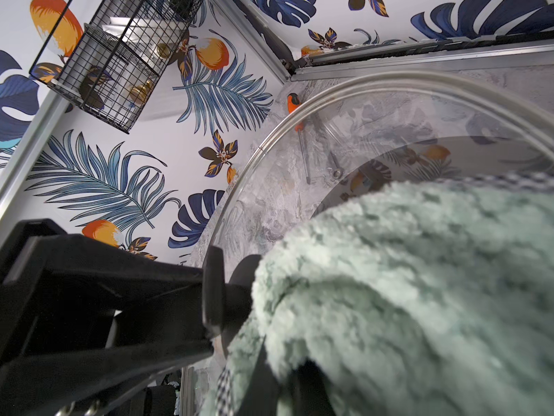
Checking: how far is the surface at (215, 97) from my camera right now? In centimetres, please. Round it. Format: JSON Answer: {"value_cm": 65}
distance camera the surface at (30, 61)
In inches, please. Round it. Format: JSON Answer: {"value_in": 18}
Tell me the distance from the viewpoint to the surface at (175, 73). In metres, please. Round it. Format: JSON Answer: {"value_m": 0.58}
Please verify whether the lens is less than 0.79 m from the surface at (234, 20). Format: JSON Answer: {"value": true}
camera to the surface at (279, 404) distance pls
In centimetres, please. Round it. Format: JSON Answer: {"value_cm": 6}
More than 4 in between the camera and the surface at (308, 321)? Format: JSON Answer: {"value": false}
